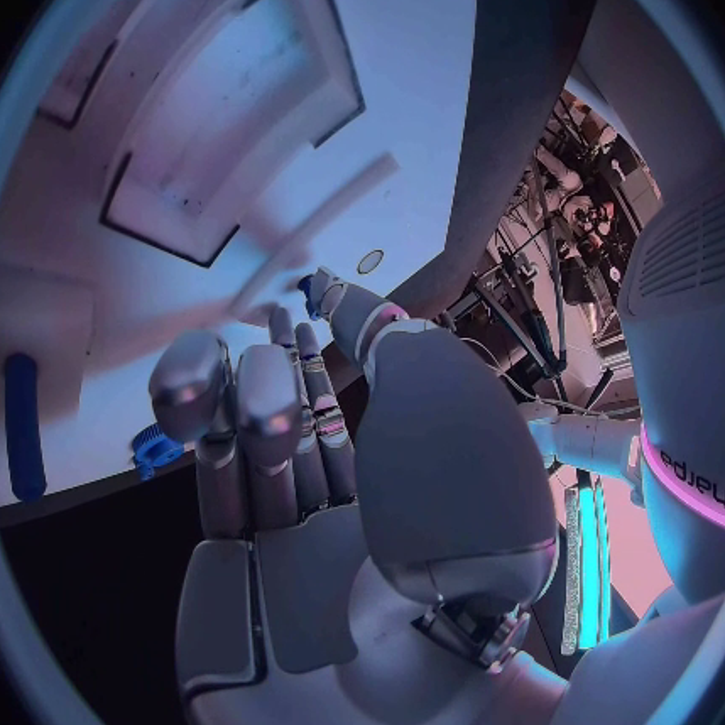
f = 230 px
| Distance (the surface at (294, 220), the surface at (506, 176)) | 8 in |
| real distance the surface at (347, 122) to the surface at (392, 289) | 8 in |
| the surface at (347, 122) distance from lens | 2 in |
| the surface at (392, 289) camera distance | 10 in |
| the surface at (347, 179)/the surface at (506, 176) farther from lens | the surface at (506, 176) |
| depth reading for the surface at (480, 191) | 7 in |
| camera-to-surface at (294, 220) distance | 4 in |
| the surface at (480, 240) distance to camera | 12 in |
